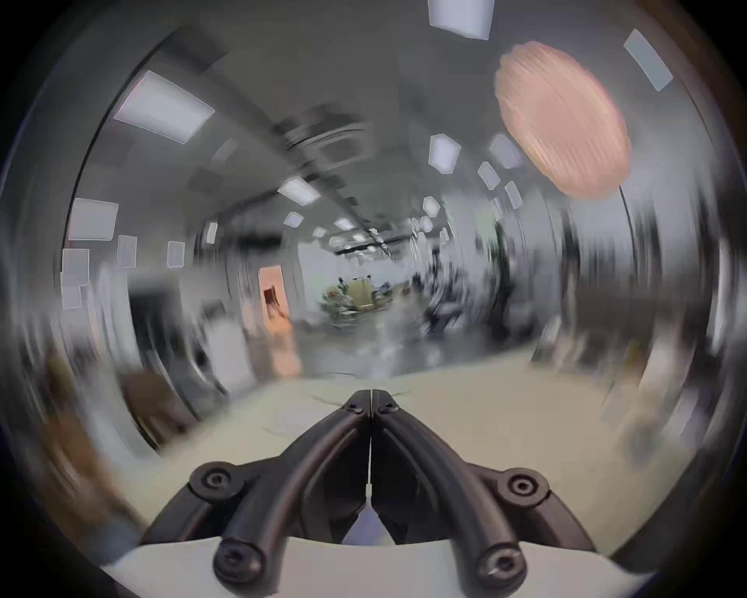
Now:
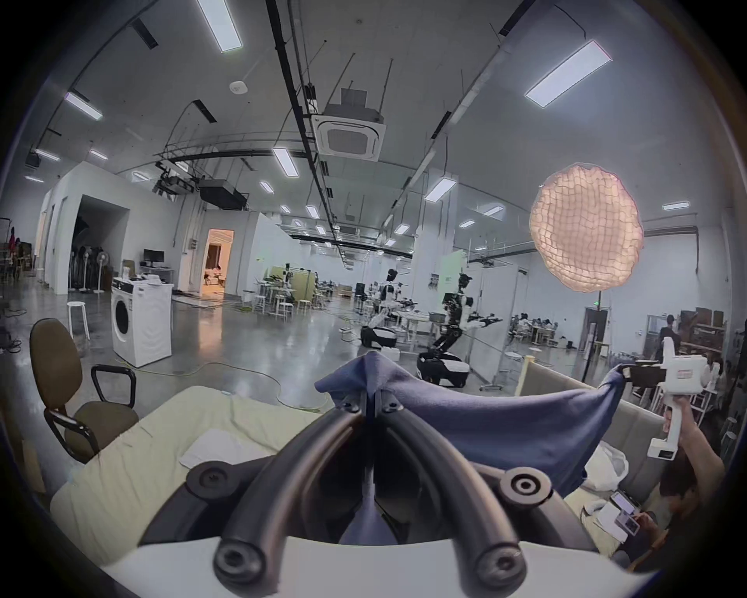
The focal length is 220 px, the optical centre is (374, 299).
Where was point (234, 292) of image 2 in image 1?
[299, 318]
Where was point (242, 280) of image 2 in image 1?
[303, 307]
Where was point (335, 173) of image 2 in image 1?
[350, 181]
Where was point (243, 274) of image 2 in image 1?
[302, 301]
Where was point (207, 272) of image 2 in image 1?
[269, 312]
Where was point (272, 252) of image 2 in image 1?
[323, 273]
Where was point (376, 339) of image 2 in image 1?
[443, 317]
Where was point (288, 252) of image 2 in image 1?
[338, 269]
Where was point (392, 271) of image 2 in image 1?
[435, 249]
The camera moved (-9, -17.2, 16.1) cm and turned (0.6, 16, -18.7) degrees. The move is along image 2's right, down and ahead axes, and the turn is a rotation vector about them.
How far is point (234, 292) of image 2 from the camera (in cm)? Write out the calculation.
In image 1: (299, 318)
Lens distortion: too large to triangulate
Depth by eye ~ 613.0 cm
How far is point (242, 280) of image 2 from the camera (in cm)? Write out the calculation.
In image 1: (303, 307)
Lens distortion: too large to triangulate
Depth by eye ~ 618.4 cm
